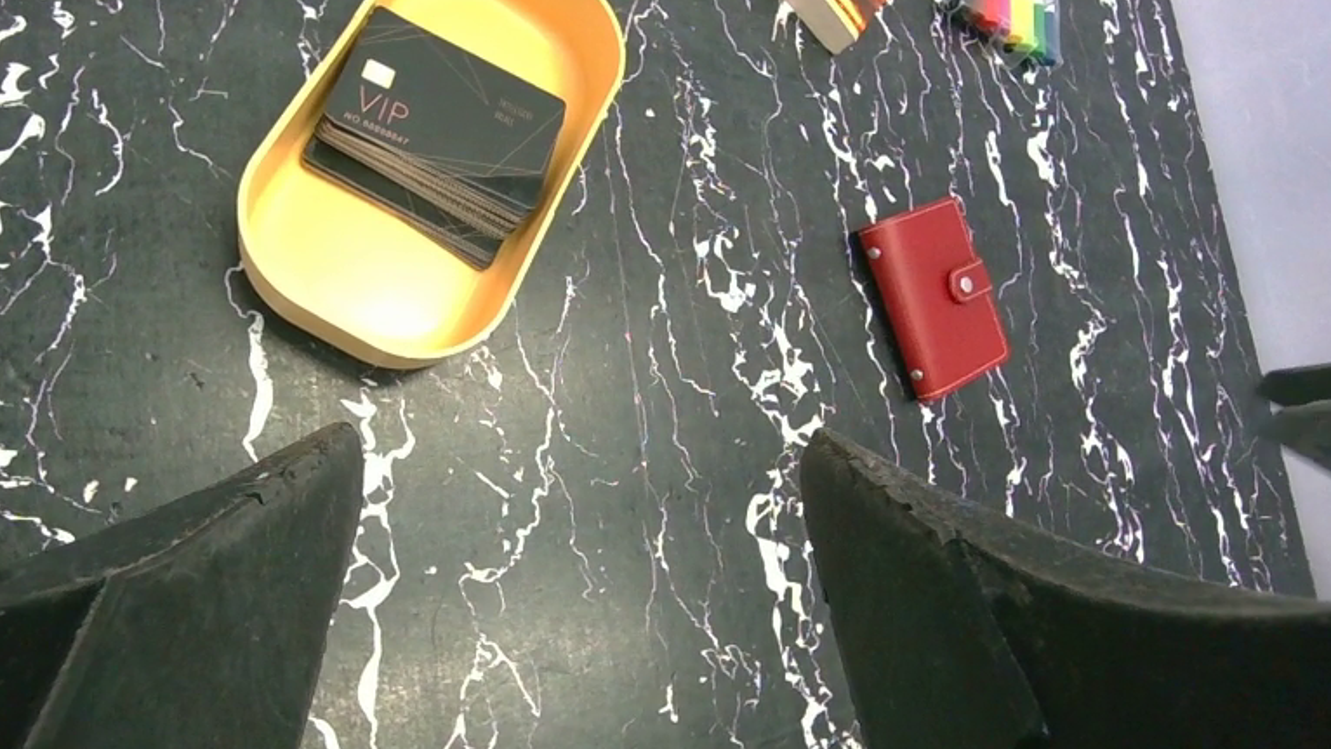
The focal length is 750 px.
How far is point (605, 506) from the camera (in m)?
0.33
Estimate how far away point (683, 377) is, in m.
0.36
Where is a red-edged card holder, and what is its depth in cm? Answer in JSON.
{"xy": [928, 271], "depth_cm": 42.8}
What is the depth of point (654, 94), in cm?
38.6
